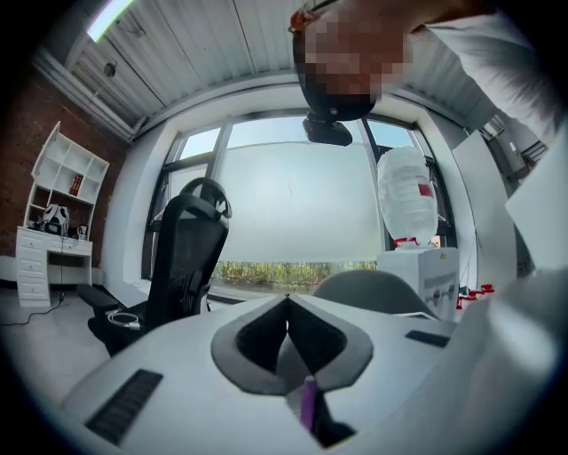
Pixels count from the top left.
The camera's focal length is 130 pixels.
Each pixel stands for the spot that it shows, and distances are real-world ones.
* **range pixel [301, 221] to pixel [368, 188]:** 70 cm
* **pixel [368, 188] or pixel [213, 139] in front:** pixel [368, 188]
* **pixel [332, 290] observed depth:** 30 cm
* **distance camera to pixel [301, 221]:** 111 cm
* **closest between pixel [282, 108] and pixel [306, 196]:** pixel [306, 196]
